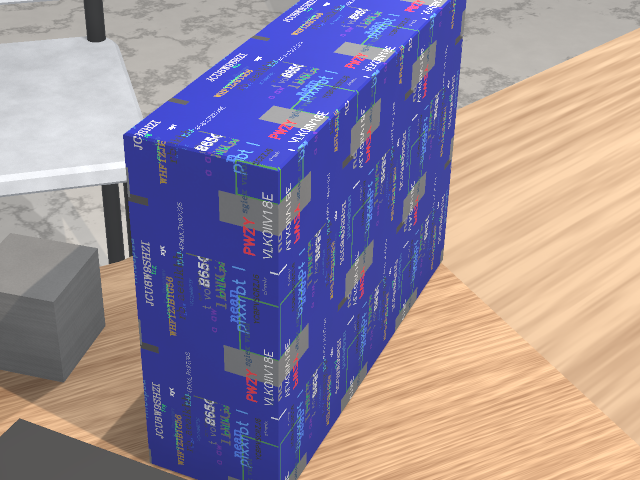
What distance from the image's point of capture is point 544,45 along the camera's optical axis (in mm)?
2926

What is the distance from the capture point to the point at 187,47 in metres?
2.873

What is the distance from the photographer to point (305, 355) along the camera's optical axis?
45.8 cm

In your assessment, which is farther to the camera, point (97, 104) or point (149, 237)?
point (97, 104)

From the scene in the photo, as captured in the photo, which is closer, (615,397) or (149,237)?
(149,237)

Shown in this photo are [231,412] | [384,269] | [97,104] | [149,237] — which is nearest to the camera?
[149,237]

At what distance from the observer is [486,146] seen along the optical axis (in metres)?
0.752

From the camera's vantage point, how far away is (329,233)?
45.0 cm

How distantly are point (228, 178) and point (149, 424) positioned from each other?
13.4 cm

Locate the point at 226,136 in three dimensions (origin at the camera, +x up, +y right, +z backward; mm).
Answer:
(37, -33, -407)

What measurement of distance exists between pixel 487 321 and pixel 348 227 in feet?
0.475

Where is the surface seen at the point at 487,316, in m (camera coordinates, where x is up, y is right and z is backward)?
(-0.039, 0.086, -0.589)

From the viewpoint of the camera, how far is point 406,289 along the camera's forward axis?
576 mm

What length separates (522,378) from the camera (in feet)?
1.795

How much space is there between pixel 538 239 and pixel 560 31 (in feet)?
8.089

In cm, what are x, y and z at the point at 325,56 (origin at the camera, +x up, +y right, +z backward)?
(7.5, 0.2, -46.8)

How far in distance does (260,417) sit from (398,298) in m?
0.137

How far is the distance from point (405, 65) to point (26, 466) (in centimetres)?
22.4

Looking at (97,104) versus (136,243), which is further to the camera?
(97,104)

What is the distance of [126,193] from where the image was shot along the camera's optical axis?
1447 mm

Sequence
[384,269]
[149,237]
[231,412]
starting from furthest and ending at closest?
[384,269] > [231,412] > [149,237]

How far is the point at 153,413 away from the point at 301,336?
76 mm

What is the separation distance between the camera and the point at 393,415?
52.3 centimetres
